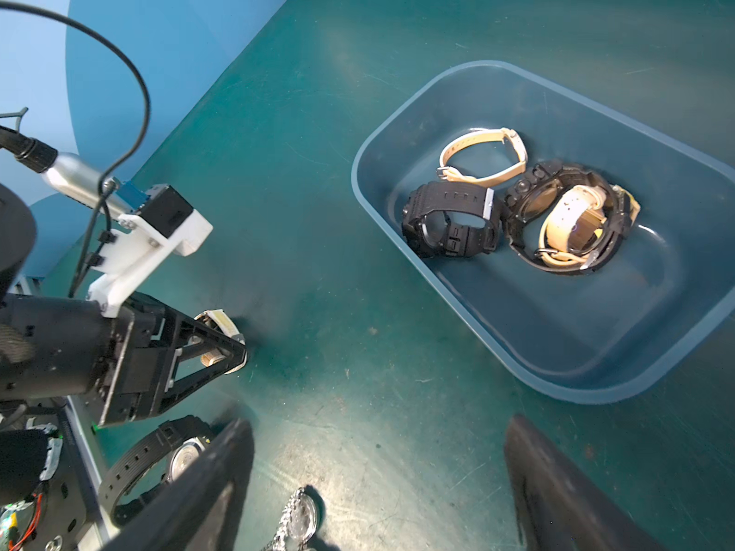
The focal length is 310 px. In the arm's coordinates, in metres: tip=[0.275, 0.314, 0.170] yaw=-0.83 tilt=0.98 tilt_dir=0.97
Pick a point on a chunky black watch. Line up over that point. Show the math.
Chunky black watch: at (434, 235)
Going straight down, the gripper lands at: (445, 444)
Error right in the image ≈ 0.009 m (measured parallel to the ground, though from here the point appears left of the landing spot)
Error up in the image ≈ 0.148 m
Image right, in the arm's axes = (cos(yaw), sin(yaw)) = (cos(-0.83), sin(-0.83)) = (0.675, -0.738)
Image up, in the arm's axes = (-sin(yaw), cos(yaw)) = (0.738, 0.675)
Move = error right * image right + error up * image up = 0.009 * (0.675, -0.738) + 0.148 * (0.738, 0.675) = (0.115, 0.093) m
New position = tip + move = (0.275, 0.314) + (0.115, 0.093) = (0.390, 0.407) m
Length of the move = sqrt(0.115^2 + 0.093^2) = 0.148 m
Lined up to begin with (within 0.02 m)? 0.148 >= 0.02, so no
